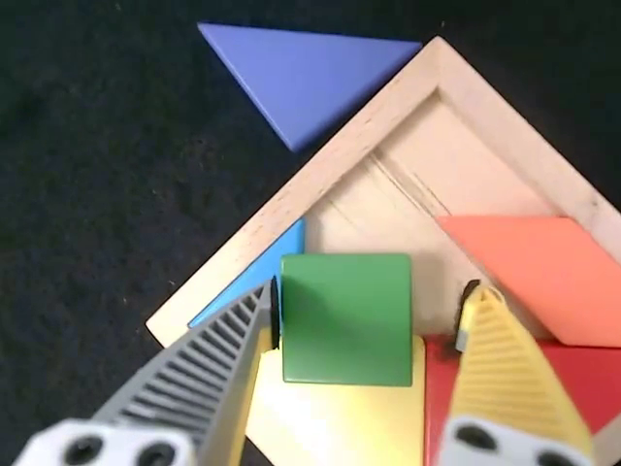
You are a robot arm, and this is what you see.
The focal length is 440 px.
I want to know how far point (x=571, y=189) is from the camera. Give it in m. 0.120 metres.
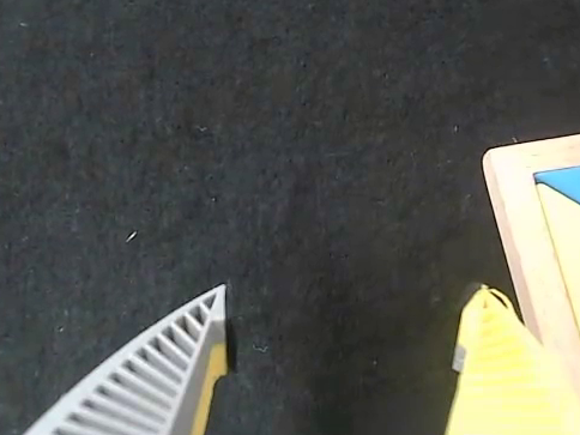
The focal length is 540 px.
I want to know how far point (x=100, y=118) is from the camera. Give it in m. 0.179 metres.
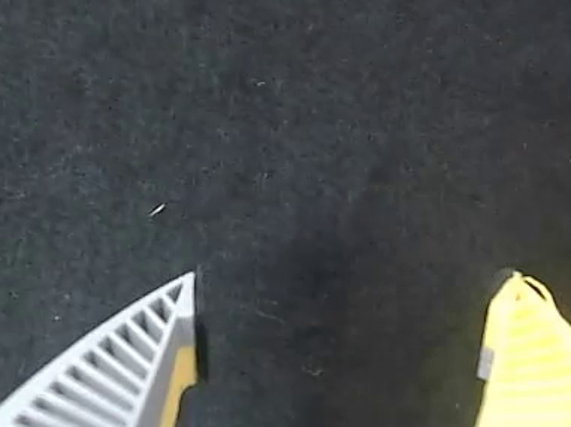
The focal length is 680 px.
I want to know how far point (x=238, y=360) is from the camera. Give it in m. 0.161 metres.
